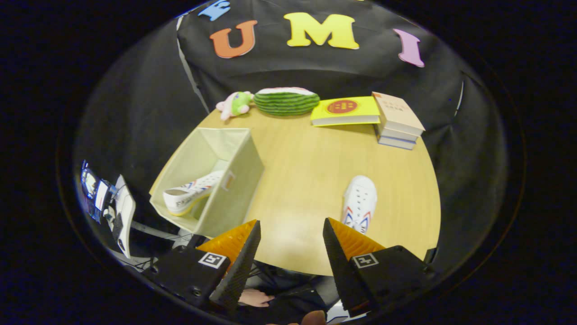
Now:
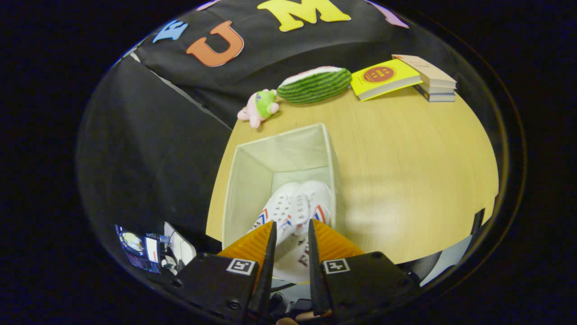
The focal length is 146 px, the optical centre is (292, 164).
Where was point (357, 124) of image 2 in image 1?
[294, 143]
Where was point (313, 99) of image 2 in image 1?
[275, 113]
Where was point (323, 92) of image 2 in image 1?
[284, 109]
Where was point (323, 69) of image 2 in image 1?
[295, 89]
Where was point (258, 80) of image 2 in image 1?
[247, 81]
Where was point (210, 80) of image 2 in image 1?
[213, 67]
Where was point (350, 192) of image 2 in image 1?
[255, 192]
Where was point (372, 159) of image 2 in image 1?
[286, 173]
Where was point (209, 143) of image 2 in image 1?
[186, 120]
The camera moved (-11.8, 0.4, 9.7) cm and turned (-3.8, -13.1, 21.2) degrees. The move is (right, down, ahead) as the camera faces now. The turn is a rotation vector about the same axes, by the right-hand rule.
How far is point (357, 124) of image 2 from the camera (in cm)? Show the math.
Same point in image 1: (294, 143)
Lens distortion: too large to triangulate
Depth by eye ≈ 40.6 cm
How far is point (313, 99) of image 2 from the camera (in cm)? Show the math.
Same point in image 1: (275, 113)
Lens distortion: too large to triangulate
Depth by eye ≈ 49.3 cm
